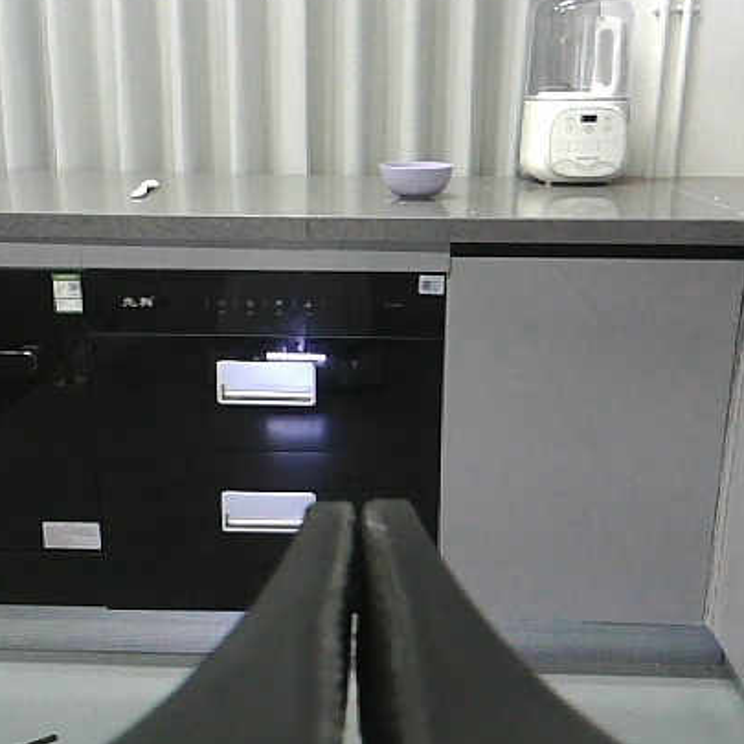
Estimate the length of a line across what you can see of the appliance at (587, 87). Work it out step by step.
Actual size ≈ 21.8 cm
Edges: (525, 86), (626, 89)
Apparent size = √((626 - 525)² + (89 - 86)²) = 101 px
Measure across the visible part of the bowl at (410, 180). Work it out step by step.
Actual size ≈ 11.6 cm
Edges: (383, 180), (449, 180)
Apparent size = 449 - 383 = 66 px
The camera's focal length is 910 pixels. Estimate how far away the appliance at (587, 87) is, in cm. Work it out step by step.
Distance from the camera = focal length · actual size / apparent size = 910 · 21.8 / 101 = 196.4 cm
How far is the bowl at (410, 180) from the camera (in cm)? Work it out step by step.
Distance from the camera = focal length · actual size / apparent size = 910 · 11.6 / 66 = 159.9 cm
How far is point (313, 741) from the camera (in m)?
0.066
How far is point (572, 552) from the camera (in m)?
1.599
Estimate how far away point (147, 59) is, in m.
2.017
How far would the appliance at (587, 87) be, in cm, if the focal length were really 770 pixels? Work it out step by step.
Distance from the camera = focal length · actual size / apparent size = 770 · 21.8 / 101 = 166.2 cm
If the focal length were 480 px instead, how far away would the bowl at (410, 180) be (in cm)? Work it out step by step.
Distance from the camera = focal length · actual size / apparent size = 480 · 11.6 / 66 = 84.4 cm
